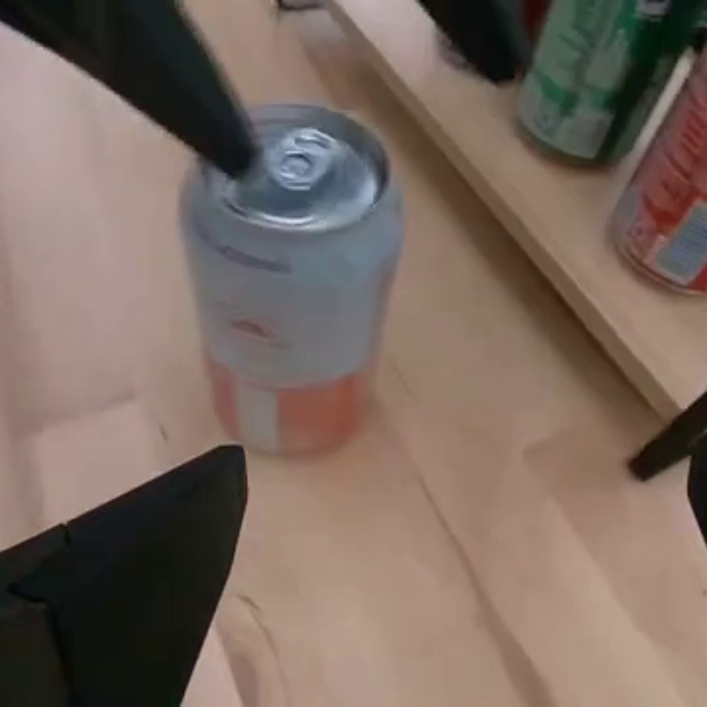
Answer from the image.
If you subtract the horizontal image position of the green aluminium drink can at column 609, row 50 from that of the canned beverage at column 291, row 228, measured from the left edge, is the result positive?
No
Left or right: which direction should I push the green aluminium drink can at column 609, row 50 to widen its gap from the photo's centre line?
Right
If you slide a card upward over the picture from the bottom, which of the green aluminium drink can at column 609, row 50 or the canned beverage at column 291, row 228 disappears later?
The green aluminium drink can
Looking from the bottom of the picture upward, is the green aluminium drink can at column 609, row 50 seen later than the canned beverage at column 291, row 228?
Yes
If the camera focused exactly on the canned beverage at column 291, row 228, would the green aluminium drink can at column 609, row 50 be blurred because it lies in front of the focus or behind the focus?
Behind the focus
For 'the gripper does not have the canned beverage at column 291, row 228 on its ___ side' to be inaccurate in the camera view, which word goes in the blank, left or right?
Left
